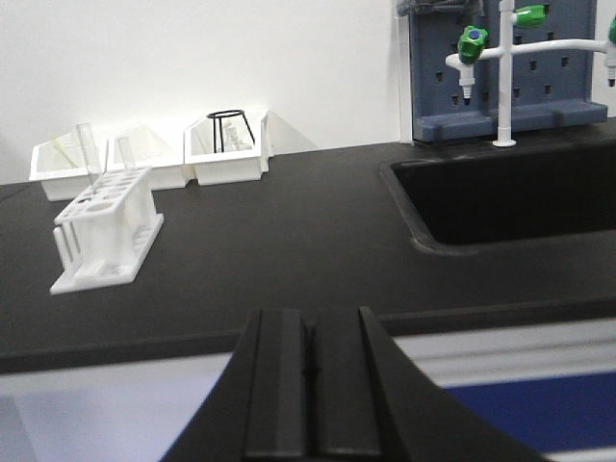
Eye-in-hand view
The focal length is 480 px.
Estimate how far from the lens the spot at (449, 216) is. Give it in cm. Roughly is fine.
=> Roughly 101 cm
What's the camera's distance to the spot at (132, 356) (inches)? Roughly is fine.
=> Roughly 19 in
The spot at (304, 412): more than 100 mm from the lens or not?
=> No
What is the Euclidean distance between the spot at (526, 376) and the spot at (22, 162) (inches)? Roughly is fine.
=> Roughly 48 in
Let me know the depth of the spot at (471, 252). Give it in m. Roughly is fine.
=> Roughly 0.57 m
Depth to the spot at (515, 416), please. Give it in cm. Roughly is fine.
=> Roughly 53 cm
